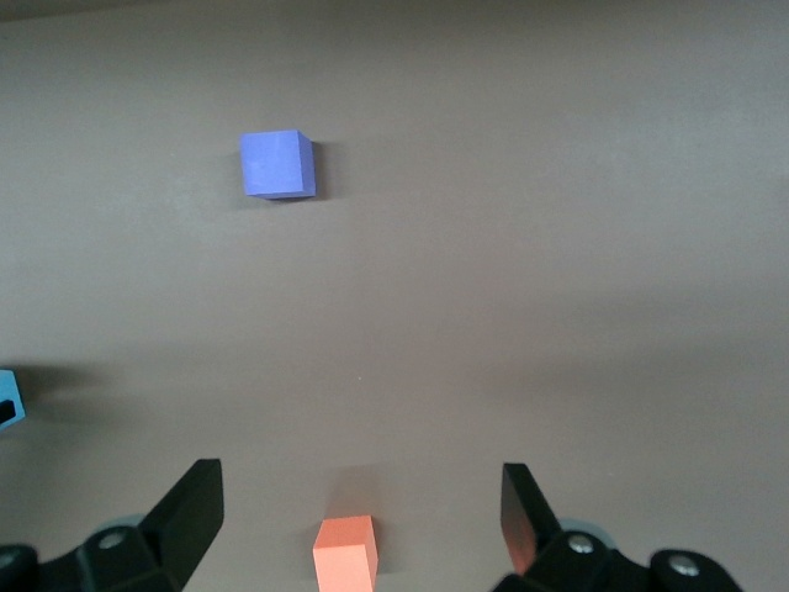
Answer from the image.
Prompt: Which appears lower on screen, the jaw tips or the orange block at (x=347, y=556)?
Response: The orange block at (x=347, y=556).

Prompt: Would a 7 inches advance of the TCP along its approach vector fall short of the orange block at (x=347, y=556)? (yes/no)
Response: Yes.

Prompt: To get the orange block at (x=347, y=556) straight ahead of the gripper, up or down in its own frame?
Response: down

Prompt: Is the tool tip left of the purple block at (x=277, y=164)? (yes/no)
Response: No.

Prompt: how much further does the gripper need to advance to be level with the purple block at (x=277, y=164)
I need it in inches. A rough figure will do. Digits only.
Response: 13

